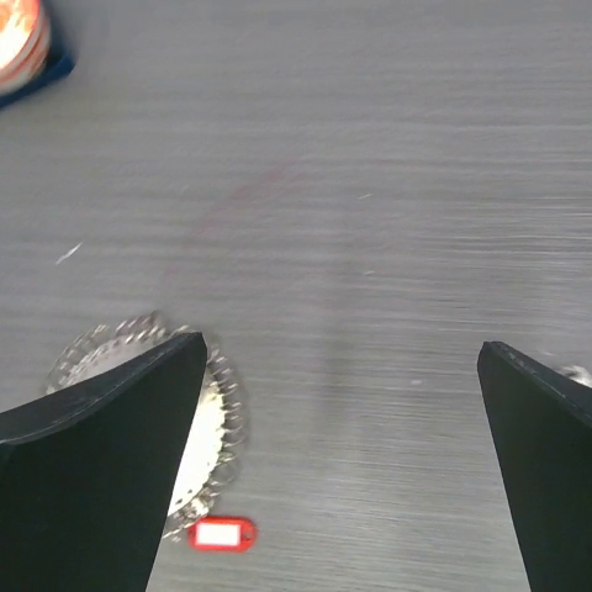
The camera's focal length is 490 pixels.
How far away from the viewer does the red tag sit in cm? Round it. Answer in a sentence.
=> It's roughly 34 cm from the lens.
Does the red tag lie left or right of the jaws? Tell me briefly.
=> left
